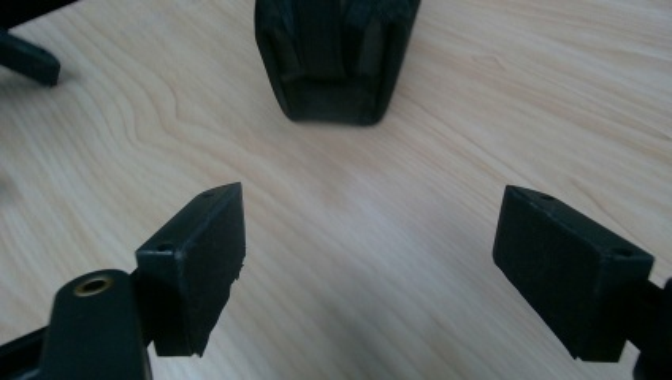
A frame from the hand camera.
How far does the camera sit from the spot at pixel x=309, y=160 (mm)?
182 mm.
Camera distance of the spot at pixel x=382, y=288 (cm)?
14.1 cm.
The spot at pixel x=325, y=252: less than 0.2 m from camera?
Yep.
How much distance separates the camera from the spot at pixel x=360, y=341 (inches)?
5.1 in.
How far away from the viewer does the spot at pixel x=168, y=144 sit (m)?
0.195 m.
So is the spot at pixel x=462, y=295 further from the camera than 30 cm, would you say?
Nope.
